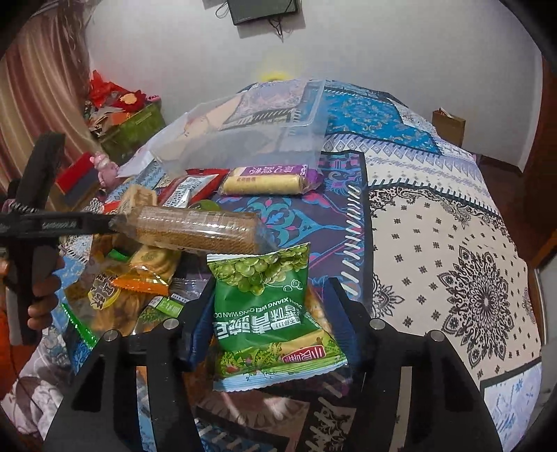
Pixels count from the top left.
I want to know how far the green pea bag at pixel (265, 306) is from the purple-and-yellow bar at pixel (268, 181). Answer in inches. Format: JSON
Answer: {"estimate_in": 6.2}
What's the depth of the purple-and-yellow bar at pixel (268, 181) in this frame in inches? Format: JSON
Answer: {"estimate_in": 9.0}
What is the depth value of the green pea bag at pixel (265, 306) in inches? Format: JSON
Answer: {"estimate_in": 3.8}
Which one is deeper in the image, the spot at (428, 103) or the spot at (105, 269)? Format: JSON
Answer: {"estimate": "spot at (428, 103)"}
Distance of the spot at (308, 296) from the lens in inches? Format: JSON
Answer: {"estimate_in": 4.2}
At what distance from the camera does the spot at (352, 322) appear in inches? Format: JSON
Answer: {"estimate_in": 3.0}
